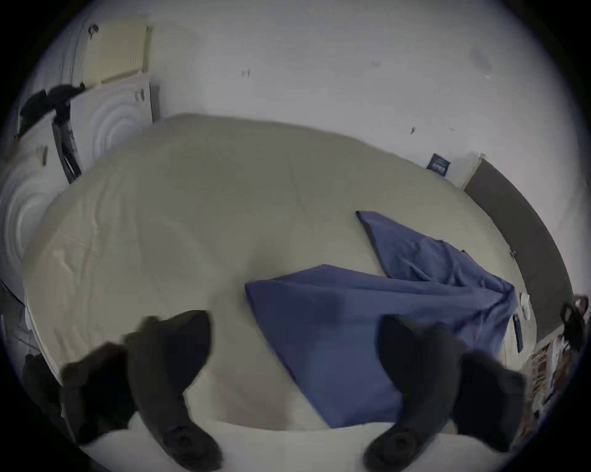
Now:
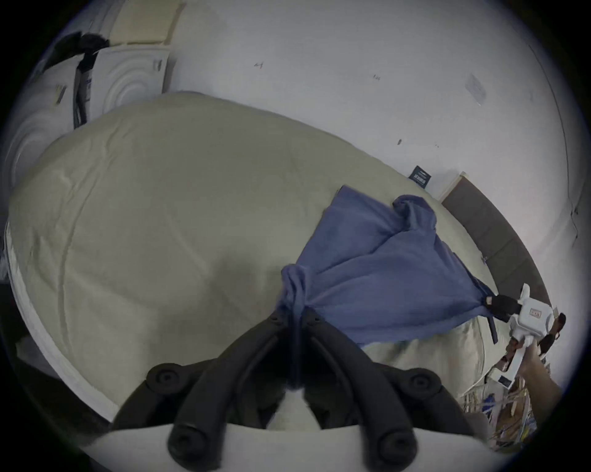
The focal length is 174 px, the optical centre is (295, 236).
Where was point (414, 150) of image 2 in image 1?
[428, 137]
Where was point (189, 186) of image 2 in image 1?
[186, 282]
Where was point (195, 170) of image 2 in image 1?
[189, 253]
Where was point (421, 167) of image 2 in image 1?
[439, 154]
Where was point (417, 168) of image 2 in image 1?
[435, 156]
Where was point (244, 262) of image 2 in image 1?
[262, 374]
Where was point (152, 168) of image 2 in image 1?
[144, 256]
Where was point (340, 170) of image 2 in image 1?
[357, 193]
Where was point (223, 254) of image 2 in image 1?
[241, 370]
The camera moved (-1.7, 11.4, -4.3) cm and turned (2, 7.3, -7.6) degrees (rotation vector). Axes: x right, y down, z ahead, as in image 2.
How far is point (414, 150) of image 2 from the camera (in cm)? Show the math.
Match in image 1: (428, 137)
Lens distortion: too large to triangulate
Estimated depth ≈ 90.9 cm
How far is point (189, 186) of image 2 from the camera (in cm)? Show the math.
Match in image 1: (186, 282)
Lens distortion: too large to triangulate
Estimated depth ≈ 20.9 cm
